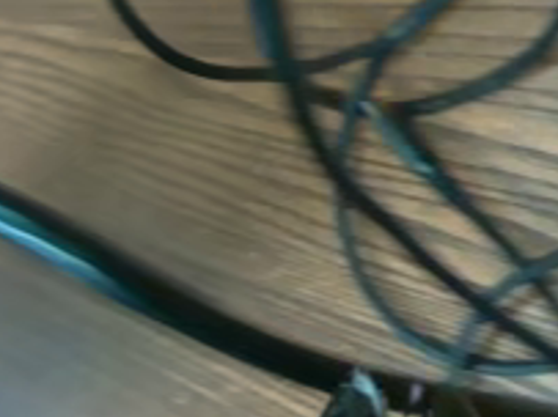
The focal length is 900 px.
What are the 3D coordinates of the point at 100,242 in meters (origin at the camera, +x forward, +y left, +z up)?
(0.363, 0.067, -0.012)

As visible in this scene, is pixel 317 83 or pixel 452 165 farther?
pixel 317 83

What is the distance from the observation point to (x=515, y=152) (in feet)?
0.820

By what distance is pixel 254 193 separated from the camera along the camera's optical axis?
314 mm

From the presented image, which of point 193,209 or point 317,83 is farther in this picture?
point 193,209

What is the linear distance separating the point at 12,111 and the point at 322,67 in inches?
6.68

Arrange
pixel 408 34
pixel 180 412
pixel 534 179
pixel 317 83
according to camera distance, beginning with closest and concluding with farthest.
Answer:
pixel 534 179 < pixel 408 34 < pixel 317 83 < pixel 180 412

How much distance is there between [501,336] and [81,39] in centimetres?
22.1

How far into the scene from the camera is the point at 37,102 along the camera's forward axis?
1.299ft

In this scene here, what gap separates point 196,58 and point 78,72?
0.222ft

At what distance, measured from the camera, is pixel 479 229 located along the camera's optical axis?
256 millimetres

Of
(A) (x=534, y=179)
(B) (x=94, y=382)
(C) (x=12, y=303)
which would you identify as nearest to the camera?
(A) (x=534, y=179)

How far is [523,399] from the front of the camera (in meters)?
0.245

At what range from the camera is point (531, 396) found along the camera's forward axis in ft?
0.800

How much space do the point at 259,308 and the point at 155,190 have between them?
0.067 meters

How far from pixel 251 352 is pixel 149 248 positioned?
0.064m

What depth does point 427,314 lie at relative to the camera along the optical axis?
0.875 feet

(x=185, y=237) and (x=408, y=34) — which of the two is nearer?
(x=408, y=34)

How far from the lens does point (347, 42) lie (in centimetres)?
29.1

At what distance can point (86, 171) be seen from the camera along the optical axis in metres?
0.371

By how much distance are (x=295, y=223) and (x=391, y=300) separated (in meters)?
0.045

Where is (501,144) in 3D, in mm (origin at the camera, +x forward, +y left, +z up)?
(253, -65, 19)

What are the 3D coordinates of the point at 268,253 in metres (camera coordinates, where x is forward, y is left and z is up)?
(0.308, 0.003, -0.015)
